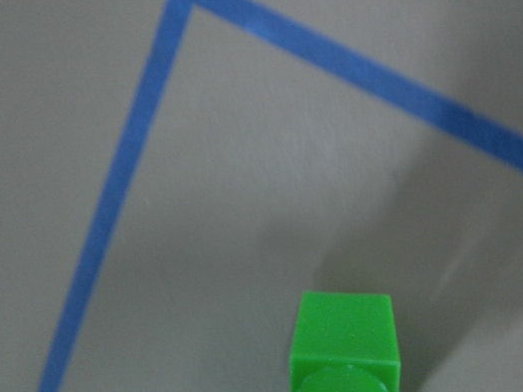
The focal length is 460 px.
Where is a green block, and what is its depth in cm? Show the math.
Position in the image: (345, 355)
Edges: (291, 353), (398, 353)
Size in pixels = 398 - 291 = 107 px
Actual size ~ 3.1 cm
Distance = focal length * actual size / size in pixels = 460 * 3.1 / 107 = 13.3 cm
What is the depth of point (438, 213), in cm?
16.5
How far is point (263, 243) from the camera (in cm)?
18.1
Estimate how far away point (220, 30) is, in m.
0.167
